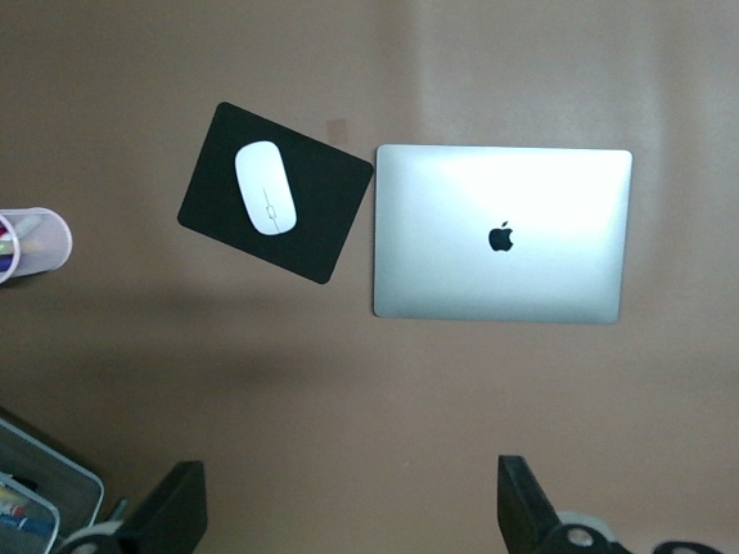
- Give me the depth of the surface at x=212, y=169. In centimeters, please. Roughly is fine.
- 62 centimetres
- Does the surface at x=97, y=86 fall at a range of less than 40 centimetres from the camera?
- No
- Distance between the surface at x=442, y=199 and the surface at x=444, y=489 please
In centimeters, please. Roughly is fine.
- 38 centimetres
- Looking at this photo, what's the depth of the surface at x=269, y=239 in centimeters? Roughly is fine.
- 63 centimetres
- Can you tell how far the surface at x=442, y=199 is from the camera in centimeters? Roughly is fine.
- 60 centimetres
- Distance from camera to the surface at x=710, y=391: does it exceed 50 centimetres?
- Yes
